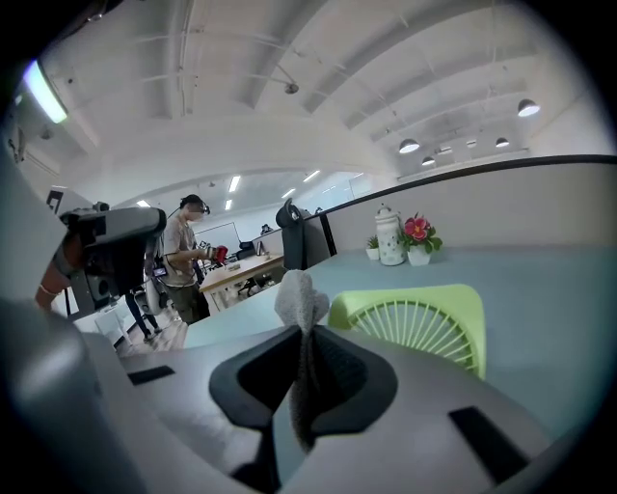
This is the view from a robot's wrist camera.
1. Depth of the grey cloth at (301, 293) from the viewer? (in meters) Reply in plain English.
The grey cloth at (301, 293) lies at roughly 0.110 meters from the camera.
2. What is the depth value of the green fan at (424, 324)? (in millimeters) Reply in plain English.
The camera is separated from the green fan at (424, 324) by 84 millimeters.
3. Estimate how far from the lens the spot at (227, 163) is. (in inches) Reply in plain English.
From where the picture was taken, the spot at (227, 163) is about 79.0 inches away.
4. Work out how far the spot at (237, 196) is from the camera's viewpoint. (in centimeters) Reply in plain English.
The estimated depth of the spot at (237, 196) from the camera is 461.3 centimeters.
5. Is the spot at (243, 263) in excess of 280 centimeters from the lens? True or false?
false
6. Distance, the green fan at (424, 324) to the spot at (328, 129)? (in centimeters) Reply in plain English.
The distance separating the green fan at (424, 324) and the spot at (328, 129) is roughly 435.5 centimeters.
